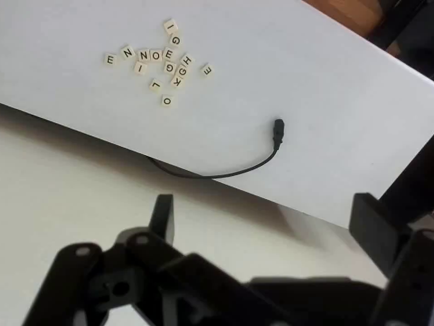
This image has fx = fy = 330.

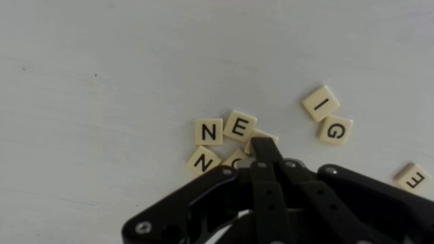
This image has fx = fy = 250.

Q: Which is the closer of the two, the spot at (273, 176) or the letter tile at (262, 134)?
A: Going with the spot at (273, 176).
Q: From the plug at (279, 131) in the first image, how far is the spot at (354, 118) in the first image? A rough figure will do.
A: Best guess: 0.16 m.
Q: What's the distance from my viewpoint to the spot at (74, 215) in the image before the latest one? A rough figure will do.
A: 0.50 m from the camera.
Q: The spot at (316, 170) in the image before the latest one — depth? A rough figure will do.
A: 0.72 m from the camera.
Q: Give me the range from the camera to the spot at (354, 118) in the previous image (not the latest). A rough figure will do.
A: About 0.67 m.
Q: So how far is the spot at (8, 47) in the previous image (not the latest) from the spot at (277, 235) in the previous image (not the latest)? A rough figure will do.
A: It's about 0.61 m.
